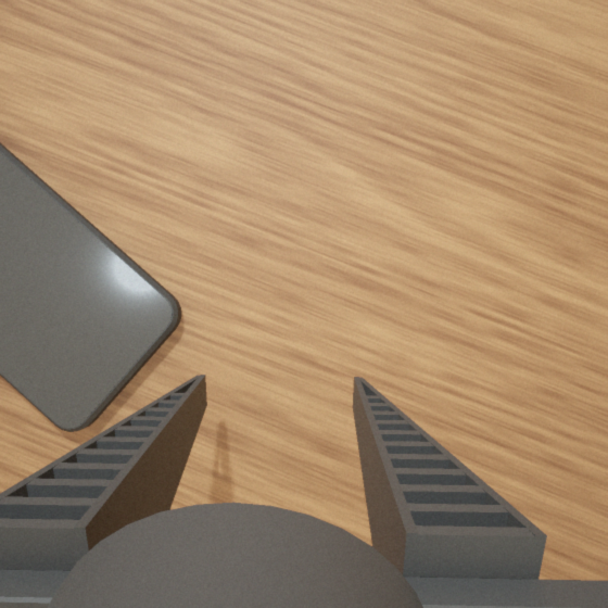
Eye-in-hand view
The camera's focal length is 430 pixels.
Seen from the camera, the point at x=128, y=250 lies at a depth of 18.4cm.
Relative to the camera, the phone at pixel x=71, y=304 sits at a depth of 17.5cm.
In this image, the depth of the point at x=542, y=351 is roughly 17.9cm.
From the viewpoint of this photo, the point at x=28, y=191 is 17.7cm away.
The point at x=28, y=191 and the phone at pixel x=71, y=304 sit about 5.0cm from each other.
